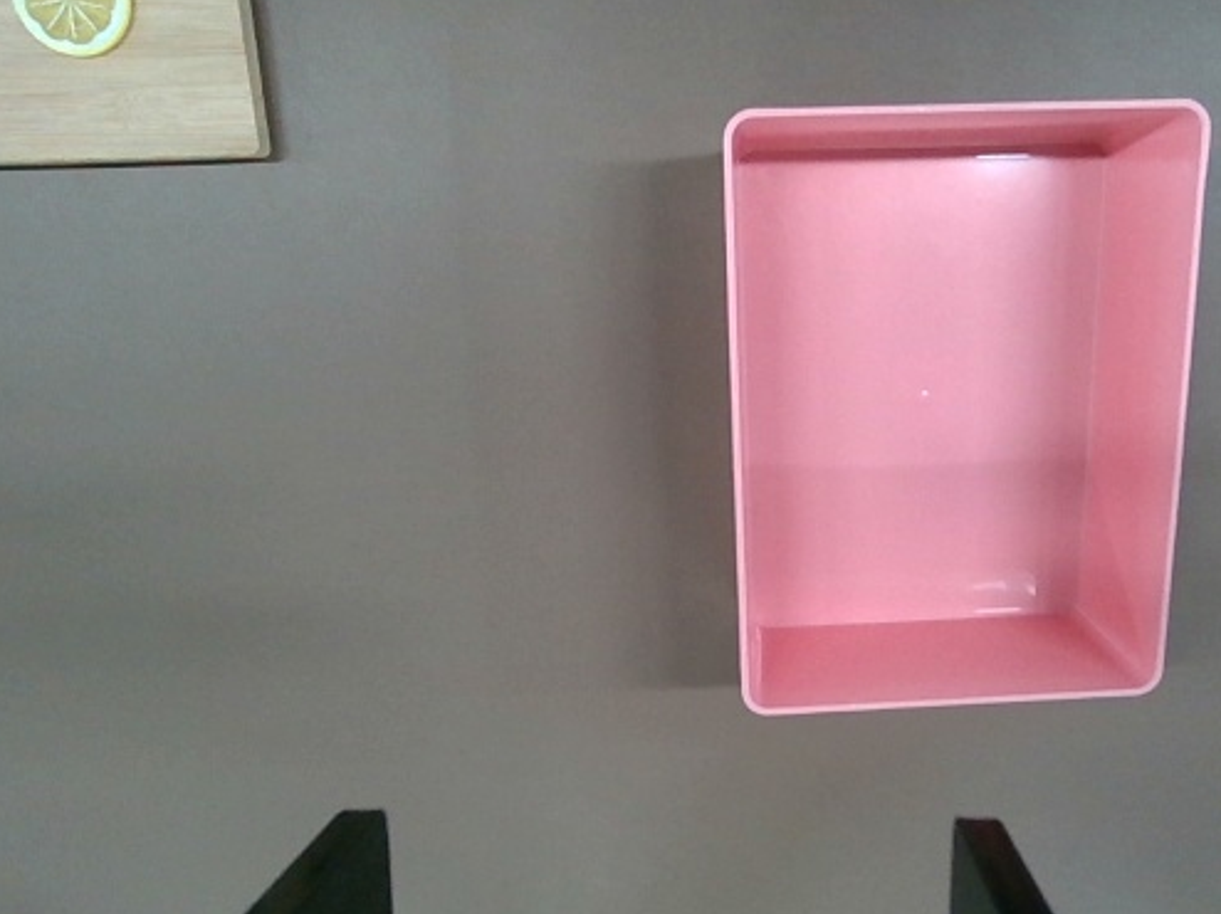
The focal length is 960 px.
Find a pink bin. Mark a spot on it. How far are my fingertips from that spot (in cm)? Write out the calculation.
Where the fingertips would meet: pixel (679, 836), depth ~ 16.4 cm
Pink bin: pixel (1140, 384), depth ~ 54.5 cm
Ahead = object depth - fingertip depth = 54.5 - 16.4 = 38.1 cm
Right of the fingertips ~ 23.8 cm
Down from the fingertips ~ -11.9 cm
Distance = sqrt(ahead**2 + right**2 + down**2) = sqrt(38.1**2 + 23.8**2 + (-11.9)**2) = 46.5 cm
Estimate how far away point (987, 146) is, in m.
0.56
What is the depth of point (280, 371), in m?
0.57
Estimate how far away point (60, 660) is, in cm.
61.4
